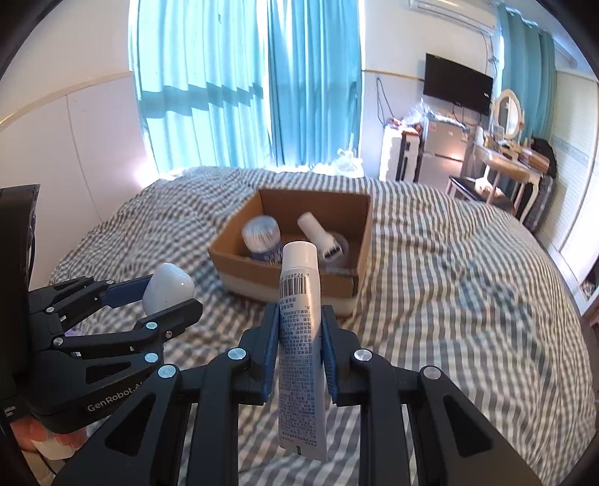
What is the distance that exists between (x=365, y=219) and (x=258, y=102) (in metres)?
2.018

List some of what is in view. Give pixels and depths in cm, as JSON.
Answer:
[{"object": "white tube", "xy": [301, 337], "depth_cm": 10.3}, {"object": "earbud case", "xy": [169, 288], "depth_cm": 14.4}, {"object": "open box", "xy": [262, 279], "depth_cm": 31.5}]

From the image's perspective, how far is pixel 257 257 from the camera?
39.4 cm

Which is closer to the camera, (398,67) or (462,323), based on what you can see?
(462,323)

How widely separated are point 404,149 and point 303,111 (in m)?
1.106

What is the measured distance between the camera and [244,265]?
309 millimetres

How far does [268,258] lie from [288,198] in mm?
127

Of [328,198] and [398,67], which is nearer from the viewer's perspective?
[328,198]

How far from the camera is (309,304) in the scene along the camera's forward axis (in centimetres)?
10.9

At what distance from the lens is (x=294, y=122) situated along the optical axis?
2.142 m

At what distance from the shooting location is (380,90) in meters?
1.667

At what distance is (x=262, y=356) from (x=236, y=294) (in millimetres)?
327

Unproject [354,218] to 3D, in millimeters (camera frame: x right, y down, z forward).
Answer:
(104, -61, 424)

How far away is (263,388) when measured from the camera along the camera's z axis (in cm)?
6.8

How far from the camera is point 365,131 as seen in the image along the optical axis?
77.95 inches

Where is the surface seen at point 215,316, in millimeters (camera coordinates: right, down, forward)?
(-128, 99, 329)

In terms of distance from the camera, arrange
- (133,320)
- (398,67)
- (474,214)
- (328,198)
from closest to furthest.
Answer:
(133,320)
(328,198)
(474,214)
(398,67)

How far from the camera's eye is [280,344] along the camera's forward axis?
108 millimetres
